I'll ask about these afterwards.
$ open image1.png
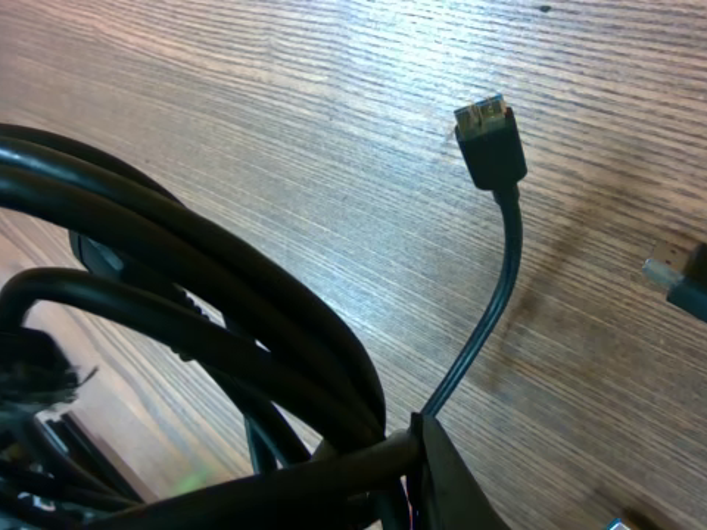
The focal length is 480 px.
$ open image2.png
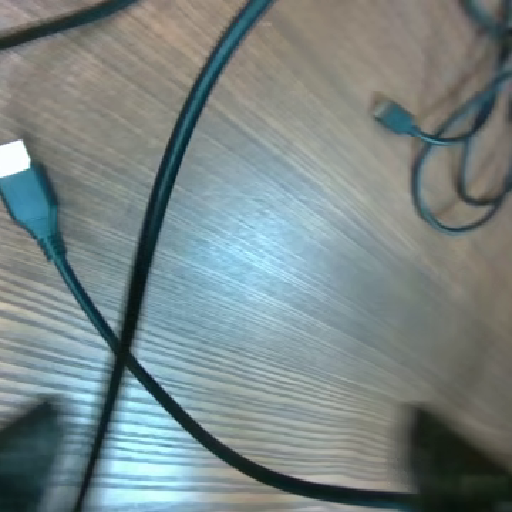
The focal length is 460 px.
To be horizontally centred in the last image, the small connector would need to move left.
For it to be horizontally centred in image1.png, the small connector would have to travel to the left.
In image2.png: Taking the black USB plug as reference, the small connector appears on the right side in the photo.
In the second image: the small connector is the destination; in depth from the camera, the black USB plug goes farther
